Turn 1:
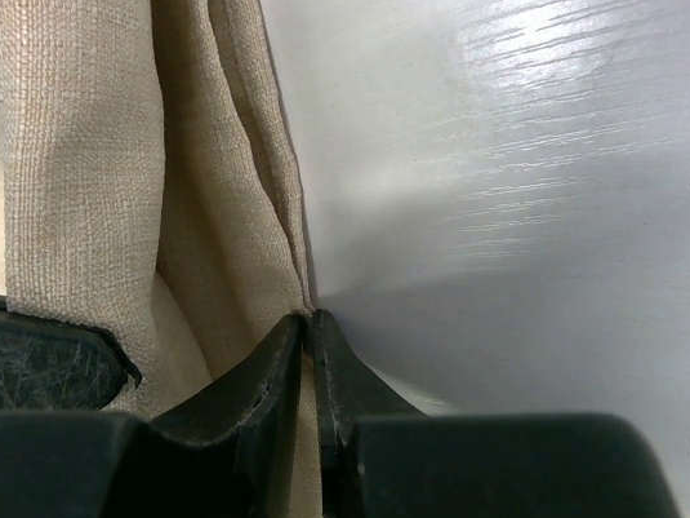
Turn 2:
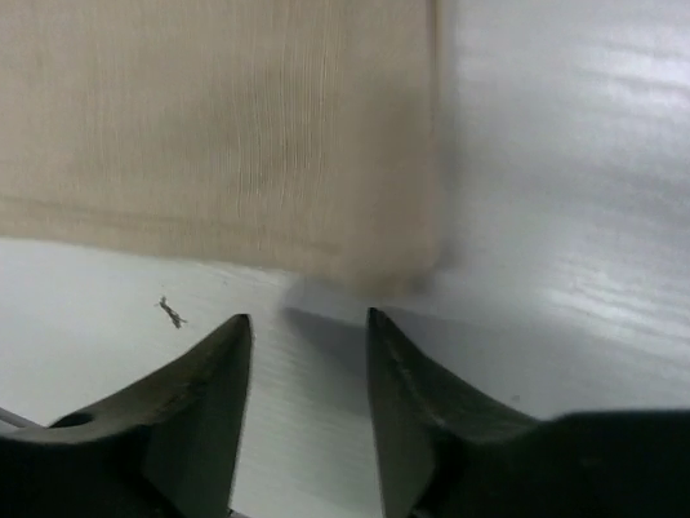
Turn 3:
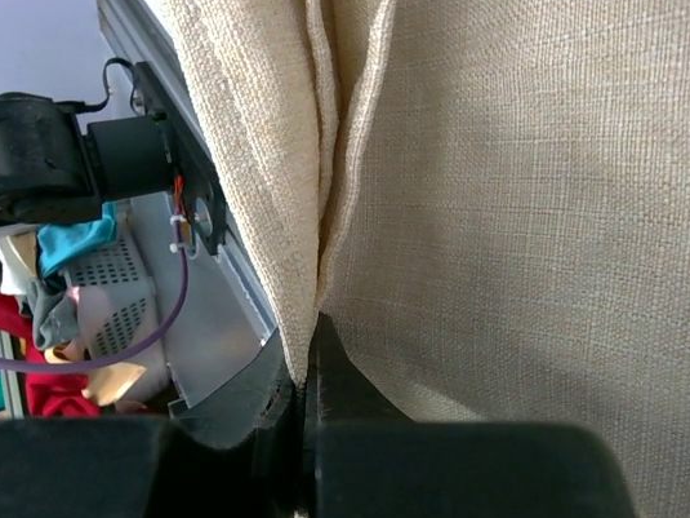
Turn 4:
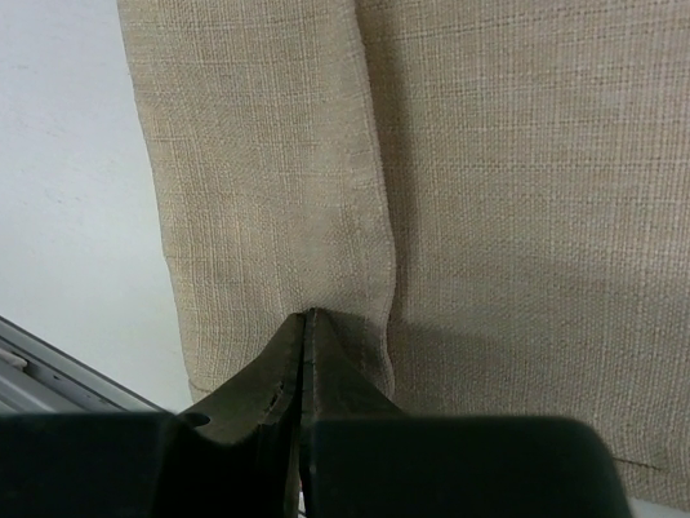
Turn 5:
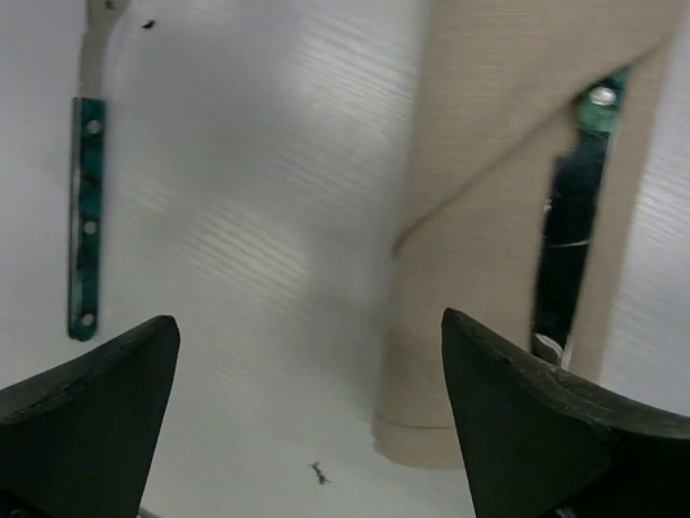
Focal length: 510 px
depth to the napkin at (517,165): 0.18 m.
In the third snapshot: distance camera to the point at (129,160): 0.38 m.
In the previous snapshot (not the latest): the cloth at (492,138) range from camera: 0.11 m.
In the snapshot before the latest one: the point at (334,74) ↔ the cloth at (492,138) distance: 0.04 m.
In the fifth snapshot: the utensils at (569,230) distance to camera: 0.19 m.
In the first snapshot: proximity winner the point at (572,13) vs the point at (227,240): The point at (572,13).
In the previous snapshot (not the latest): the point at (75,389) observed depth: 0.23 m.
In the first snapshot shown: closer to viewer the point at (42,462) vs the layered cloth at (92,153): The point at (42,462).
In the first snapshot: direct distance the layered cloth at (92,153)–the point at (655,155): 0.10 m.
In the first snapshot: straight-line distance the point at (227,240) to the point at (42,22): 0.07 m.
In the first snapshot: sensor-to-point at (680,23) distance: 0.08 m.
